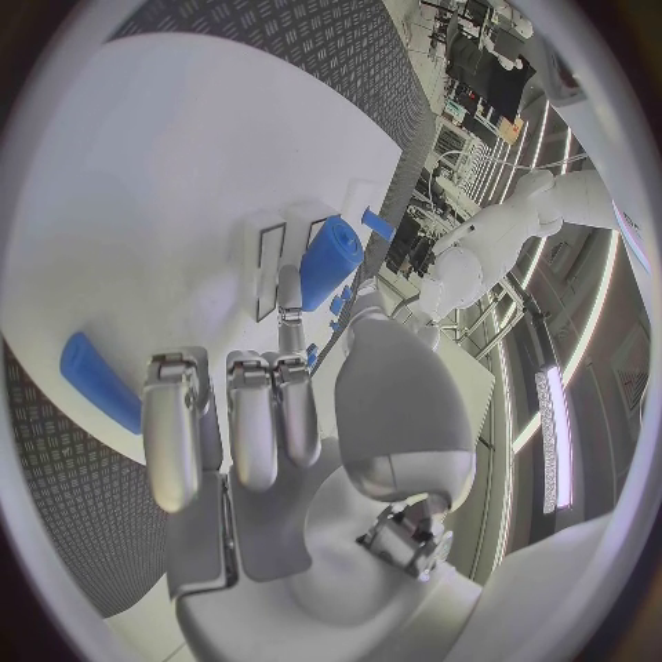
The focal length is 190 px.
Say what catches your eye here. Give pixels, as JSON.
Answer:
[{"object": "blue cylinder", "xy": [331, 261]}]

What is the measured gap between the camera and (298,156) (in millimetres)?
92

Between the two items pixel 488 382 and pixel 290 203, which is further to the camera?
pixel 488 382

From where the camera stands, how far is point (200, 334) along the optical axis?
0.096 meters

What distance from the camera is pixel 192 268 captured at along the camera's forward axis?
73 mm

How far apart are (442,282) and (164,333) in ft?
1.140

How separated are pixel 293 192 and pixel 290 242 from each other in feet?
0.088

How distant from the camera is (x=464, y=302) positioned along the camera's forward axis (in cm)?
27.1

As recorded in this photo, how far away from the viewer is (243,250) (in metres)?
0.096

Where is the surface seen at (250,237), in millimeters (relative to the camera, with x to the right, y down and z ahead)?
(-40, -39, 90)

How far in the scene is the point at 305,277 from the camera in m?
0.126

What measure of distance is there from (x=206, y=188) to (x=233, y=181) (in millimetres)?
14

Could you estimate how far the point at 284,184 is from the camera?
0.314 feet

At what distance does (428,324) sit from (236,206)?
364mm

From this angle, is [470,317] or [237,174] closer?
[237,174]

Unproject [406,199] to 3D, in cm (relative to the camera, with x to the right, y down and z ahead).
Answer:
(24.5, -31.6, 47.4)

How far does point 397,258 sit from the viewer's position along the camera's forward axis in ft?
6.057

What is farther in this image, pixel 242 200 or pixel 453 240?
pixel 453 240
